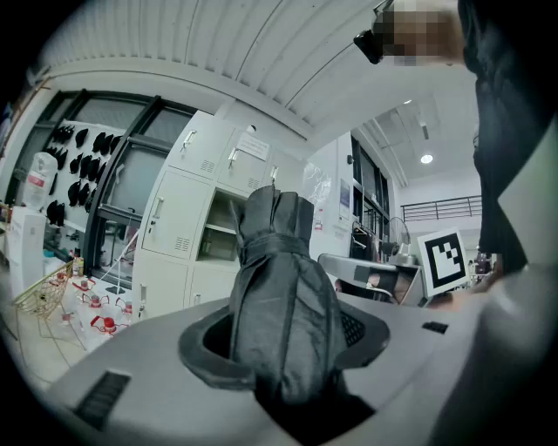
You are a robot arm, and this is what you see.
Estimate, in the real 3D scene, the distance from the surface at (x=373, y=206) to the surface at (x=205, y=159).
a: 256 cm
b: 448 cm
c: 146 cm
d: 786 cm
b
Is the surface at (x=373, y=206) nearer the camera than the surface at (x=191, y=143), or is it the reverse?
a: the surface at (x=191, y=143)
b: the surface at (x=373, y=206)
a
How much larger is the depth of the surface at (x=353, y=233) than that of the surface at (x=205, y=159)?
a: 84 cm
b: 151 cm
b
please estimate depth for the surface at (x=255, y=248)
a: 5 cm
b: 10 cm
b
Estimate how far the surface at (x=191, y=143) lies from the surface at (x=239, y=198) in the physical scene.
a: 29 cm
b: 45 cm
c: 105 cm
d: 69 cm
b
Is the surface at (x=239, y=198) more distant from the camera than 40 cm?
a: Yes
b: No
a
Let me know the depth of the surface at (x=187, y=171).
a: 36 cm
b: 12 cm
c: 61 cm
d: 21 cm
c
